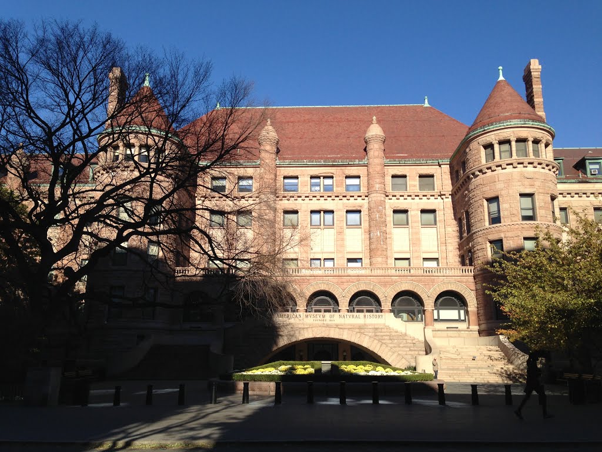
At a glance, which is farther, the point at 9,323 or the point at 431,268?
the point at 431,268

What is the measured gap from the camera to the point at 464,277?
36.8 m

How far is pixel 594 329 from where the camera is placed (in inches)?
704

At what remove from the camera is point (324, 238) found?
140 feet

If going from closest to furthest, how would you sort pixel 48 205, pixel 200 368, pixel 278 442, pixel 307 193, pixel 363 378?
pixel 278 442 < pixel 48 205 < pixel 363 378 < pixel 200 368 < pixel 307 193

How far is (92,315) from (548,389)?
28.8 m

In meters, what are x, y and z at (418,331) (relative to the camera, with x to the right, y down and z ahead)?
(7.00, 6.30, 30.03)

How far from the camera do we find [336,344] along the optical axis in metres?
38.9

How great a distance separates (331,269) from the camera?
3766 centimetres

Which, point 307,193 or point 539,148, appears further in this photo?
point 307,193

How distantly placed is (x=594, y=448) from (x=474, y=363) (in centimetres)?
1914

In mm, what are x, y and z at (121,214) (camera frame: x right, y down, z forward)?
(-13035, -832, 36500)

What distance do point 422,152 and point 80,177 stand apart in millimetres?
29905

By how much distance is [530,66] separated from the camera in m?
43.2

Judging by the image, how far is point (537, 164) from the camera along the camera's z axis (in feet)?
113

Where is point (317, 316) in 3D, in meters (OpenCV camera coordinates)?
(0.99, 5.57, 30.81)

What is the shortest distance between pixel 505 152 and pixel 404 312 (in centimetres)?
1373

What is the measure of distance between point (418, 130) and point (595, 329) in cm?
3283

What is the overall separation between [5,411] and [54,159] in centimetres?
767

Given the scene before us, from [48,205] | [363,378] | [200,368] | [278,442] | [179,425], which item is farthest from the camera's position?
[200,368]

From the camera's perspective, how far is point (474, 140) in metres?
37.0

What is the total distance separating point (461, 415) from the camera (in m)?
12.9

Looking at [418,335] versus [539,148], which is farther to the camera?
[539,148]
